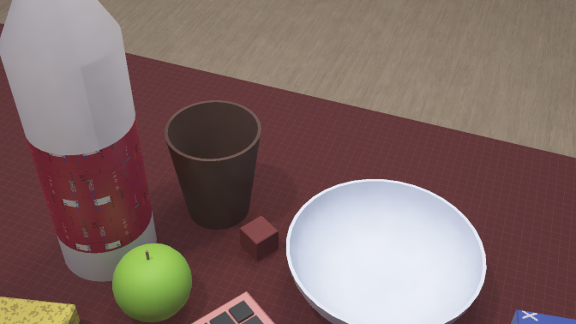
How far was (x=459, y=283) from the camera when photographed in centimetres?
59.7

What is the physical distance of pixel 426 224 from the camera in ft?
2.117

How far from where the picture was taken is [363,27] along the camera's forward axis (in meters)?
2.197

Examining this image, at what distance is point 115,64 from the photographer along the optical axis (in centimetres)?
49.6

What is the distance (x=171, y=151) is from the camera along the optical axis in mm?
611

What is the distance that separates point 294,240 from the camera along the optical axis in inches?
23.92

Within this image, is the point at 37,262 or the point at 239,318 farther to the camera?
the point at 37,262

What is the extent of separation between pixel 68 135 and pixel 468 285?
355 mm

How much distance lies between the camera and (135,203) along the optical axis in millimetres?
584

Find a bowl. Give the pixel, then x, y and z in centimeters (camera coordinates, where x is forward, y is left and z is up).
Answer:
(385, 259), at (64.0, -9.3, -9.3)

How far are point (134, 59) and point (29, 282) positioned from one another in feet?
1.215

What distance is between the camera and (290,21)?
2.222 metres

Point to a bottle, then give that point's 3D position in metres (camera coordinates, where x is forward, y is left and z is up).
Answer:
[76, 111], at (0.492, 0.154, 0.037)

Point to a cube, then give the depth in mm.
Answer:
(259, 238), 627 mm

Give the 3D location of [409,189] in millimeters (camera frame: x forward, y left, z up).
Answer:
(647, -117, -27)

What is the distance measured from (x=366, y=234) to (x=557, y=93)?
4.899 ft

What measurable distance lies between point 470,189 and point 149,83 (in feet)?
1.365

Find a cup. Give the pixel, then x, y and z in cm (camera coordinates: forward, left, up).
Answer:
[214,179], at (61.1, 6.7, -1.6)

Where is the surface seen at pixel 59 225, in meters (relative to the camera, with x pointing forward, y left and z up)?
(0.583, 0.197, -0.054)
